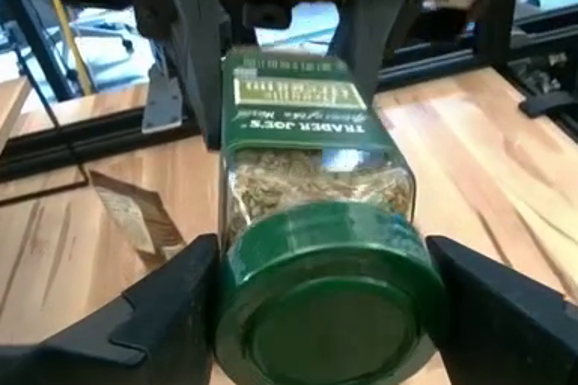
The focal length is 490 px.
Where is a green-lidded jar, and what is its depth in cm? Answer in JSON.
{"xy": [330, 309], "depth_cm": 8.6}
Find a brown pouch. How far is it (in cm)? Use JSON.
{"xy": [133, 203], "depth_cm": 37.1}
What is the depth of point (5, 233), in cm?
53.5
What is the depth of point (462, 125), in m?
0.534
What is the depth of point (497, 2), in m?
0.566
